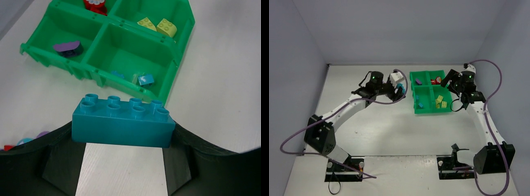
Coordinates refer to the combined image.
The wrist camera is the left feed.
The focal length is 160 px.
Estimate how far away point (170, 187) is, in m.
0.11
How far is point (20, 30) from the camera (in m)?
0.41
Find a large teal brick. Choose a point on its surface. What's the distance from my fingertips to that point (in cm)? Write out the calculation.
Where the fingertips would meet: at (122, 118), depth ~ 14.9 cm
Large teal brick: at (122, 122), depth ~ 9.6 cm
Forward = object depth - fingertip depth = 9.6 - 14.9 = -5.3 cm
Right of the fingertips ~ 0.2 cm
Down from the fingertips ~ -0.4 cm
Distance = sqrt(forward**2 + right**2 + down**2) = sqrt((-5.3)**2 + 0.2**2 + (-0.4)**2) = 5.3 cm
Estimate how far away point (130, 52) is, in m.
0.38
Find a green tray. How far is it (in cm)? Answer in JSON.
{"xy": [170, 83], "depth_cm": 33.9}
